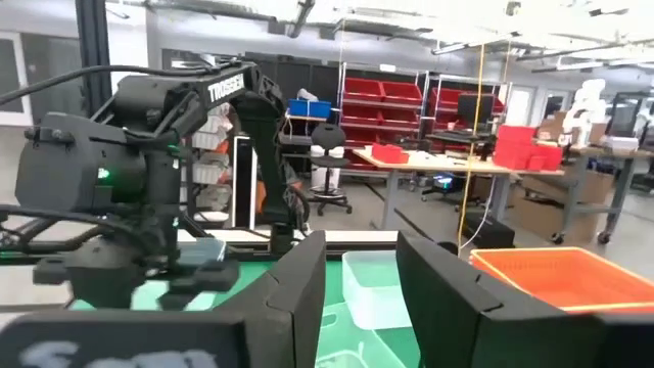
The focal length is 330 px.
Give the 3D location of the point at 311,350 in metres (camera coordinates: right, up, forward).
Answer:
(-0.004, -0.038, 0.076)

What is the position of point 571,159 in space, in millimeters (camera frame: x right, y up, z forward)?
(2339, 252, 3153)

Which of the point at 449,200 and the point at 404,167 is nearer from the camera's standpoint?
the point at 404,167

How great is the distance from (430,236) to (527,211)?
1.29 metres

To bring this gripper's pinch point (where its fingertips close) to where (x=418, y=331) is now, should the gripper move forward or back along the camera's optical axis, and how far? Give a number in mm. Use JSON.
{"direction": "back", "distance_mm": 22}

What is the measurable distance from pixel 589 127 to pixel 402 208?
192.8 cm

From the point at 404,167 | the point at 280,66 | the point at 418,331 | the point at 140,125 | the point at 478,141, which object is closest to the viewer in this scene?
the point at 418,331

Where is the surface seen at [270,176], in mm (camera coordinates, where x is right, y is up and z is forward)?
(-114, 20, 657)

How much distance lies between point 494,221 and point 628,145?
155.7cm

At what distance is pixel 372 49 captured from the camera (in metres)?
4.76

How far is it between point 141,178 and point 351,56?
4859mm

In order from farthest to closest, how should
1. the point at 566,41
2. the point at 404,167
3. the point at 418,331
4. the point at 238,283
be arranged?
the point at 566,41 > the point at 404,167 > the point at 238,283 > the point at 418,331

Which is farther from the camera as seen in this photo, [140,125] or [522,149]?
[522,149]

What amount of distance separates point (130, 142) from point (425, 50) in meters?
5.27

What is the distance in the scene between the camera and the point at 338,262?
0.76m

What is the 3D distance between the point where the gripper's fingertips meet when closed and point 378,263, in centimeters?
58.4

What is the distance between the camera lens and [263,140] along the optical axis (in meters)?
0.59

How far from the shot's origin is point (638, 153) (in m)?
3.18

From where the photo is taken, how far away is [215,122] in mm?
2333

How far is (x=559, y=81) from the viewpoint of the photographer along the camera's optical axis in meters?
4.80

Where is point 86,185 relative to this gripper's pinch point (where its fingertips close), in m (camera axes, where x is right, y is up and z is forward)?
(-0.180, 0.019, 0.121)

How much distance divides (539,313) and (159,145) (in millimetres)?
294

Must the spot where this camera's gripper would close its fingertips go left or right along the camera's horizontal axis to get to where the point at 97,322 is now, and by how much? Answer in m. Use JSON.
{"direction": "left", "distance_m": 0.035}

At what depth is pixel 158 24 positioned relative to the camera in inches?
169.14

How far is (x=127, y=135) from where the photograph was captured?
0.854 ft

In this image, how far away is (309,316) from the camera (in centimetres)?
7.1
